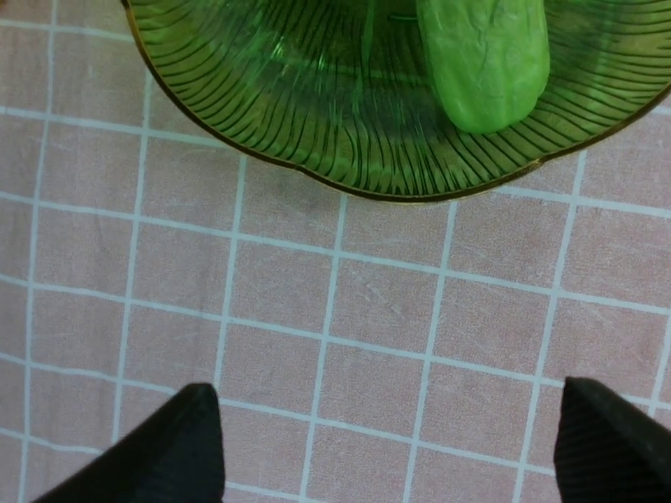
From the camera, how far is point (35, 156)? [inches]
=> 12.1 in.
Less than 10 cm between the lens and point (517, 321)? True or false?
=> False.
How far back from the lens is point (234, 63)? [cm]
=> 27.2 cm.
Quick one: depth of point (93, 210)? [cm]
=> 30.6 cm.
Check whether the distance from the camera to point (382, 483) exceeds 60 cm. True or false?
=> False.
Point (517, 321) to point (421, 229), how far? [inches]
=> 2.3 in.
